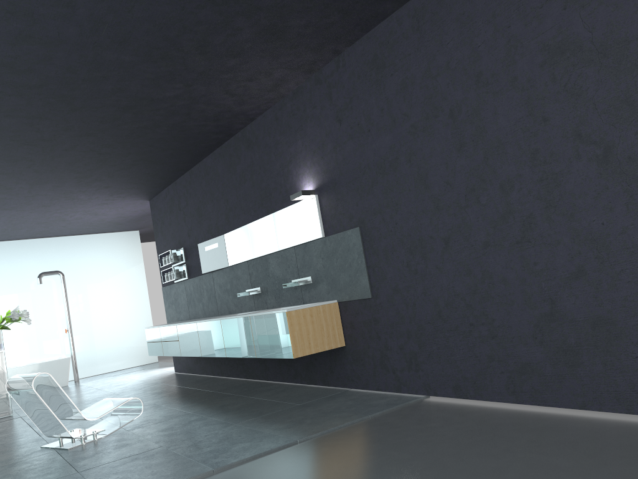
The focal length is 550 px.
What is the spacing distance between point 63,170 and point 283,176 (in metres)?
3.84

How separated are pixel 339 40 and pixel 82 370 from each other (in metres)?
12.0

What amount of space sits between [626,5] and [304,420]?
171 inches

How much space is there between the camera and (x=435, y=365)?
544 centimetres

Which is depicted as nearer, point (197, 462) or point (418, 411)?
point (197, 462)

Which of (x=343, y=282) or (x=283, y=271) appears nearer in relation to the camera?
(x=343, y=282)

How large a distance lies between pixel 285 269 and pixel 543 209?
400 cm

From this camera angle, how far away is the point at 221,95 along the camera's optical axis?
6790 millimetres

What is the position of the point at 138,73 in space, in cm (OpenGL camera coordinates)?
(-189, 186, -580)

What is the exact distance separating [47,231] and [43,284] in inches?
58.7

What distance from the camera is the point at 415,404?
5406 millimetres

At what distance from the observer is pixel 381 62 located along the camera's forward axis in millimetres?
5630

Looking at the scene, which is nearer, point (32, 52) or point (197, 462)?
point (197, 462)

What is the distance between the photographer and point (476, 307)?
16.2ft

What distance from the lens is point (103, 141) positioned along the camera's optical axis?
25.3 feet

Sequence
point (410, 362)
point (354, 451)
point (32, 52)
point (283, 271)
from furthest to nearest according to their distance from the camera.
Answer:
point (283, 271) → point (410, 362) → point (32, 52) → point (354, 451)

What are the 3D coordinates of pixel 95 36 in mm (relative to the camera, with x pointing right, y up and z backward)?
(-1985, 1909, -4909)

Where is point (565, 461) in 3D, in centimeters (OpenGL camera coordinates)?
(148, -126, -332)

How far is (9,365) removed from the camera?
41.4ft

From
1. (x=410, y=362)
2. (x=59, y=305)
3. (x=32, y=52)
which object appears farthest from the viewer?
(x=59, y=305)

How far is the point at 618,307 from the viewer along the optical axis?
389 centimetres

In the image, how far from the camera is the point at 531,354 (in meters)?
4.52

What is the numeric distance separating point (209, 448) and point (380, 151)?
3.36m
